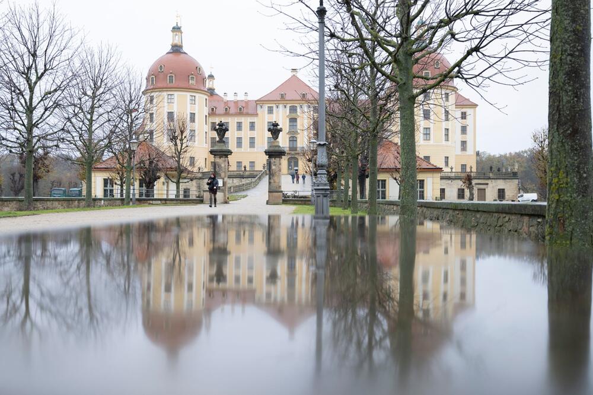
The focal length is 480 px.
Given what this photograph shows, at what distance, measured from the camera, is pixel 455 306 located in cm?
294

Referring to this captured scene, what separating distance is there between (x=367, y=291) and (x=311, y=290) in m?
0.40

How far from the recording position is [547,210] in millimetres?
6527

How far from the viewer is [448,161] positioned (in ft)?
257

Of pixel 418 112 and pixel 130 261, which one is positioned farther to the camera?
pixel 418 112

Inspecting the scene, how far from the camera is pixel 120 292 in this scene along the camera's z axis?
3.37 m

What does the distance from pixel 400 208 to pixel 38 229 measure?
9218mm

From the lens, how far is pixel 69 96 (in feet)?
99.1

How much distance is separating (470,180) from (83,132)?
53.8 m

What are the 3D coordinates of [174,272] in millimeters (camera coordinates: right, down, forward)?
(-1076, 659, 4254)

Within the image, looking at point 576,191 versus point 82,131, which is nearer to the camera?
point 576,191

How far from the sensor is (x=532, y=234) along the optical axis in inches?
310

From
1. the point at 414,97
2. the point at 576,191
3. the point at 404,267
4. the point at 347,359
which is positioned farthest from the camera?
the point at 414,97

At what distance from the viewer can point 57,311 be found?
282 cm

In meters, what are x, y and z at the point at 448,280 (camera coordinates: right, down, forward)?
(1.20, 0.65, 3.83)

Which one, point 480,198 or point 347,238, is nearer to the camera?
point 347,238

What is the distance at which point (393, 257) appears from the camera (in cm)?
511

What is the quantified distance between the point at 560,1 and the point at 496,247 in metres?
3.32

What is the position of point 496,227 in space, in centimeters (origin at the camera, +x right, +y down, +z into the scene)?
(388, 58, 938)

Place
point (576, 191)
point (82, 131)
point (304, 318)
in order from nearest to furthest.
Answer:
point (304, 318) → point (576, 191) → point (82, 131)

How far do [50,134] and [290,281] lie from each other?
27.1 metres

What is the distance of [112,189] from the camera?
66062mm

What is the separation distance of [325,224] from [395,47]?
5.94 metres
